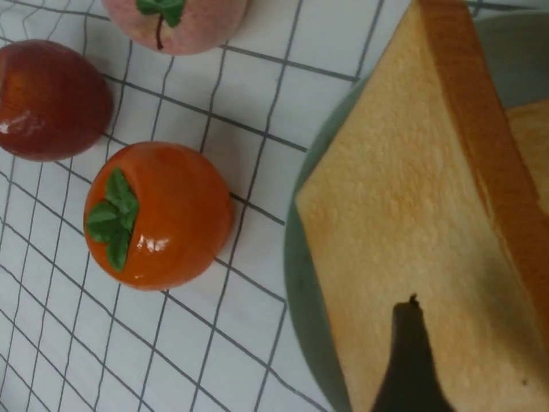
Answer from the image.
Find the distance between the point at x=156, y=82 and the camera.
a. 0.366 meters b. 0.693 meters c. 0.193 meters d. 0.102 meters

a. 0.366 meters

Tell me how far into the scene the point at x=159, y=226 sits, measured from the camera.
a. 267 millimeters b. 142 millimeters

a. 267 millimeters

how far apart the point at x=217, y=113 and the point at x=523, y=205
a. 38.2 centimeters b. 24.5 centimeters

b. 24.5 centimeters

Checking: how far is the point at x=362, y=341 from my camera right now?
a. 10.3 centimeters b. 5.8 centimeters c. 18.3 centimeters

c. 18.3 centimeters

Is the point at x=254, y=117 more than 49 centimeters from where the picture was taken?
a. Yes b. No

b. No

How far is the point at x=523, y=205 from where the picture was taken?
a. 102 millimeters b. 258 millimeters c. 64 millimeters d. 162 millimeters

a. 102 millimeters

